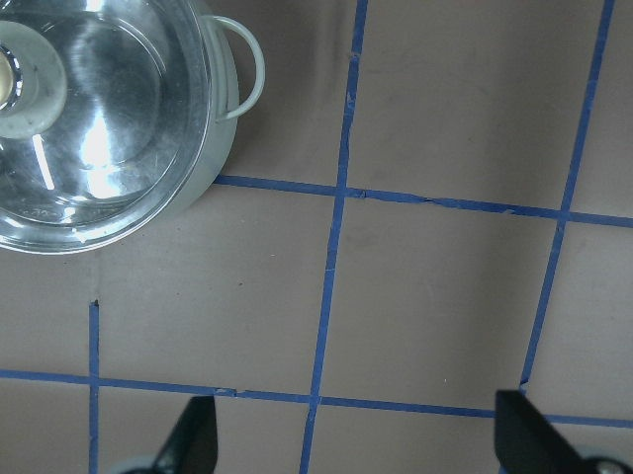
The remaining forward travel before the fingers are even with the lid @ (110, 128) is 0.22 meters.
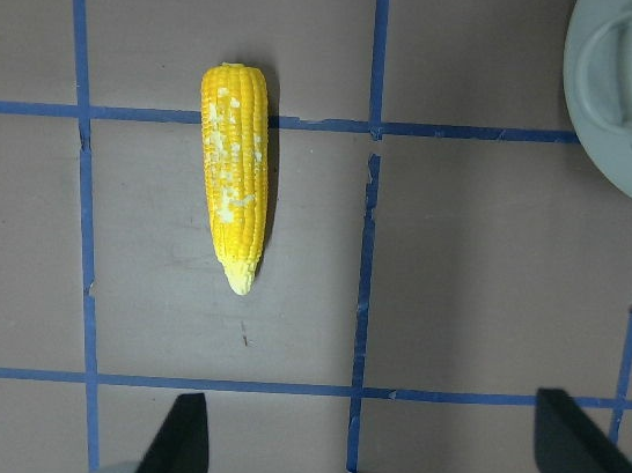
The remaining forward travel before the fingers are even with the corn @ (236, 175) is 0.25 meters.
